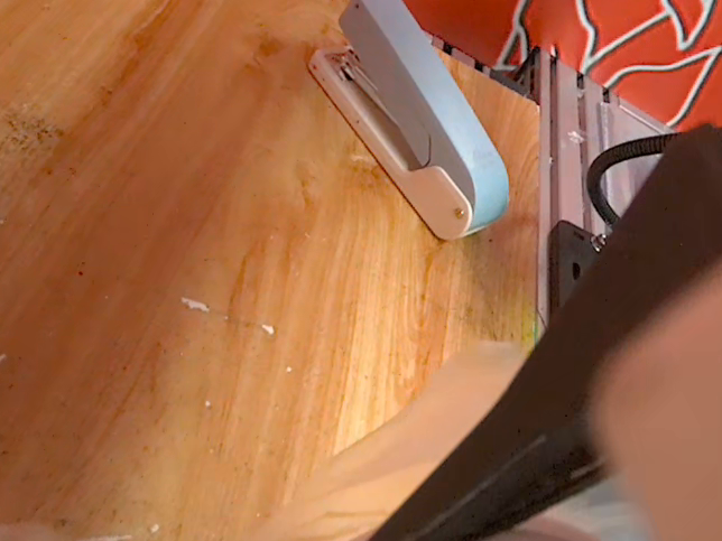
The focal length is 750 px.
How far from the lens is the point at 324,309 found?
0.40m

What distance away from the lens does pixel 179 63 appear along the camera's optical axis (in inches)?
18.02

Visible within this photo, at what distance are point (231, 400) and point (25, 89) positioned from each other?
0.575 feet

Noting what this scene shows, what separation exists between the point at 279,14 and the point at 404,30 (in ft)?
0.32

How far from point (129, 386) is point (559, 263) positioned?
0.27m

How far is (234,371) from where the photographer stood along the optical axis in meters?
0.36

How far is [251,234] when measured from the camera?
15.99 inches

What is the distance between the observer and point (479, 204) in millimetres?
448

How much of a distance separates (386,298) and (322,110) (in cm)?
13.2

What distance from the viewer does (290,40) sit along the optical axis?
20.24 inches

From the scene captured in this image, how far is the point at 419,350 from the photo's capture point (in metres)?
0.41

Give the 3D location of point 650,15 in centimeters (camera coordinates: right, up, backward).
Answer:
(25.7, 21.4, -62.6)

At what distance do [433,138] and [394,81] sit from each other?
0.04 metres

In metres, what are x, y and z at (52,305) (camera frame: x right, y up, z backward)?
(-0.118, -0.013, -0.346)

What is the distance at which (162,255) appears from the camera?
37.9 centimetres

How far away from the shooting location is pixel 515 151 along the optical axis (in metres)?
0.55

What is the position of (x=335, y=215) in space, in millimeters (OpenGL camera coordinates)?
(-9, 29, -439)

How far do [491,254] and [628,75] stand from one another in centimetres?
30.6
